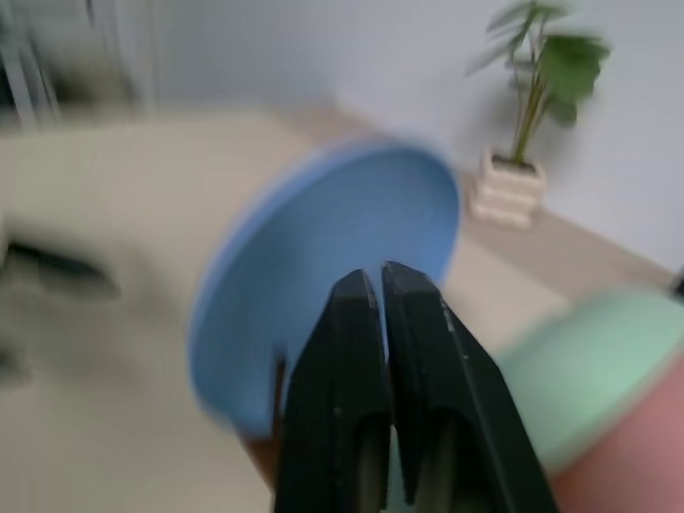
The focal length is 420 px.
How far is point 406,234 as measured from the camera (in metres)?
0.265

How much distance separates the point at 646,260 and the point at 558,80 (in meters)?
0.281

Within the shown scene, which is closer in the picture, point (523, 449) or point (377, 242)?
point (523, 449)

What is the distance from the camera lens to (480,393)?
0.061m

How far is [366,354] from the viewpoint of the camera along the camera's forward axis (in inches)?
2.55

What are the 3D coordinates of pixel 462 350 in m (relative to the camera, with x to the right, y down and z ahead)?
(0.019, 0.015, 0.066)

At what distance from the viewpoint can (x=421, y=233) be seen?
271 mm

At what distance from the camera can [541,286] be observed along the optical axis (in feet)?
1.570

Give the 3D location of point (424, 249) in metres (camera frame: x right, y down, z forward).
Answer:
(0.057, -0.005, 0.279)

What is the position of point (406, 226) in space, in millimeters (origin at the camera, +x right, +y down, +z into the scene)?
(42, -19, 261)

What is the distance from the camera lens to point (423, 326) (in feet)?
0.224

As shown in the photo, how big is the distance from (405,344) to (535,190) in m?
0.554

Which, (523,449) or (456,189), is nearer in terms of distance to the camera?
(523,449)

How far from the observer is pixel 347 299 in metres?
0.076

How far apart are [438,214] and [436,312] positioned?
0.669 feet

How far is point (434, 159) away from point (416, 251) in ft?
0.231

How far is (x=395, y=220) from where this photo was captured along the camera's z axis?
0.831 feet

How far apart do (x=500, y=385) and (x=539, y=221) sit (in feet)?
2.016

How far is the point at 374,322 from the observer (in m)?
0.071

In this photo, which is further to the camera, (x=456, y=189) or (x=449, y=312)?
(x=456, y=189)
